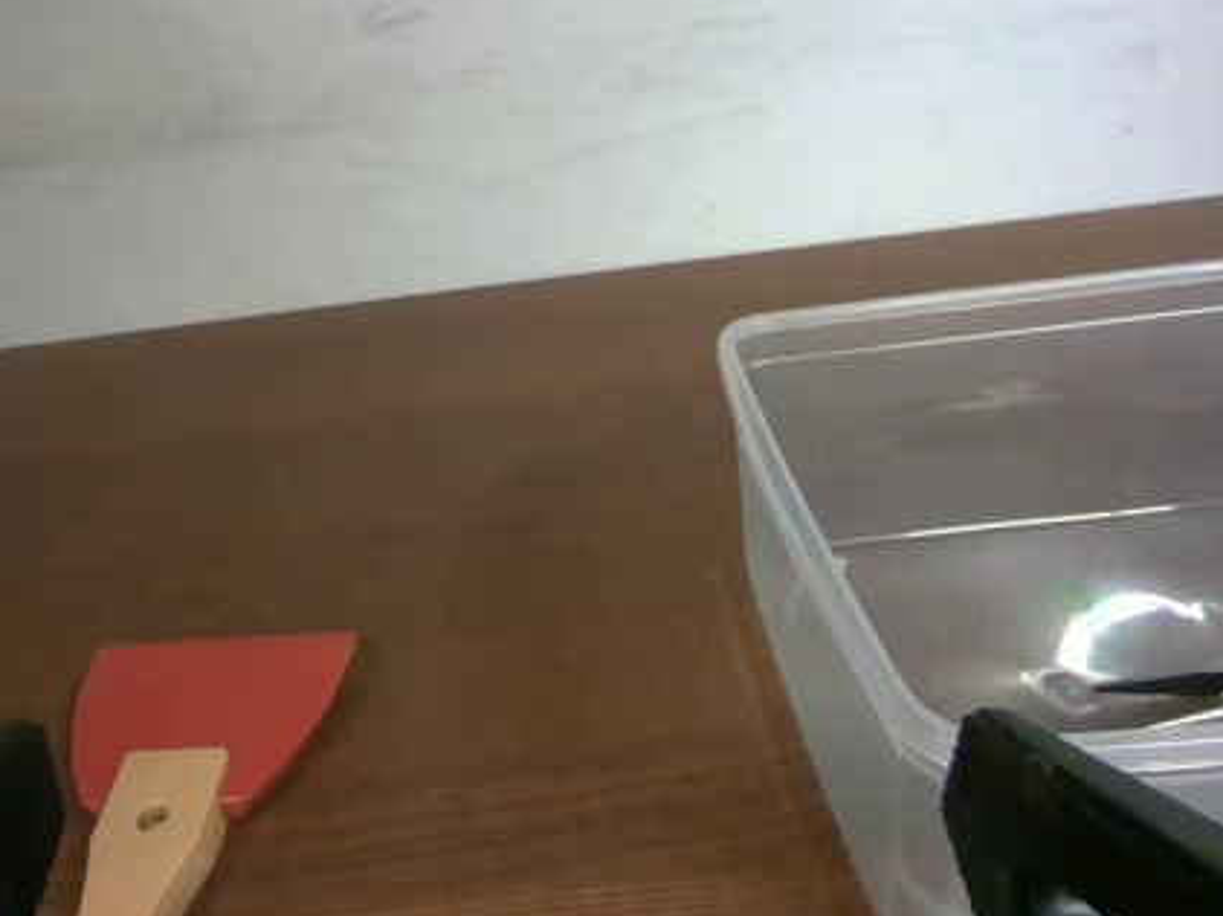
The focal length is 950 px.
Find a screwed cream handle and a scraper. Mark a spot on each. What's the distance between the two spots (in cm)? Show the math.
Screwed cream handle: pixel (155, 839), depth ≈ 27.0 cm
Scraper: pixel (201, 708), depth ≈ 31.3 cm
Difference across the image ≈ 2.5 cm
Depth difference = 31.3 − 27.0 = 4.3 cm
Distance = √(difference across the image² + depth difference²) = √(2.5² + 4.3²) = 5.0 cm
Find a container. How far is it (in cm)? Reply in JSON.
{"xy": [1082, 473], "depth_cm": 35.2}
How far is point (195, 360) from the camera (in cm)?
57.8
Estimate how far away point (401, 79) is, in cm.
55.4
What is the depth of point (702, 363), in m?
0.501
